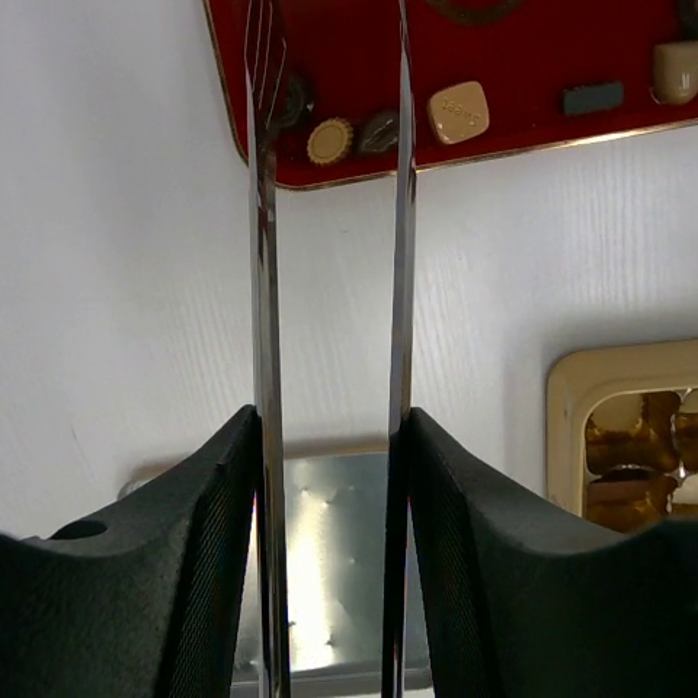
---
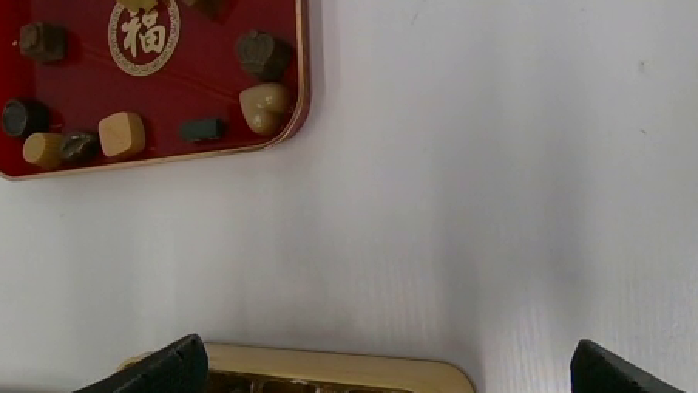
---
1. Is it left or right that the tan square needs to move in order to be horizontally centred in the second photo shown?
right
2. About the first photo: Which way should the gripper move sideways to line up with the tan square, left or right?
right
